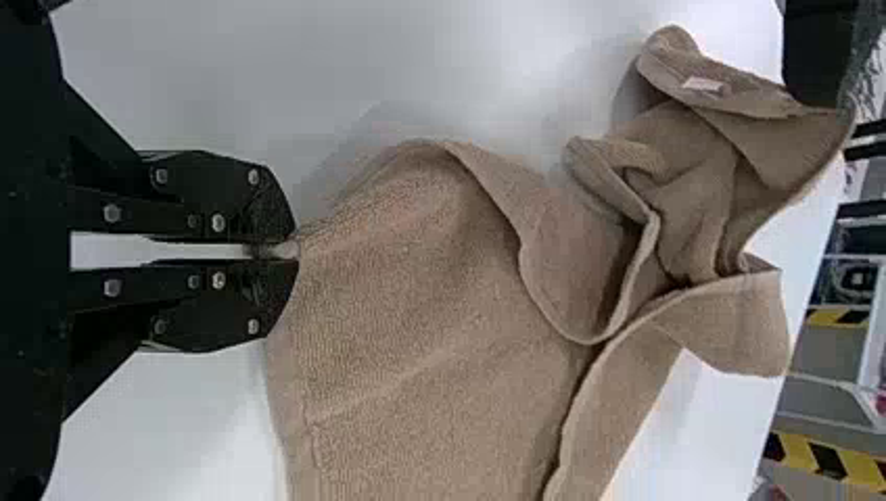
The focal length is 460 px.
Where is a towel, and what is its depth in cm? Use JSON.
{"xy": [506, 295], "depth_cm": 28.0}
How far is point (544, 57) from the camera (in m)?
0.317
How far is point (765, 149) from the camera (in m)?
0.284
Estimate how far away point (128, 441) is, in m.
0.184
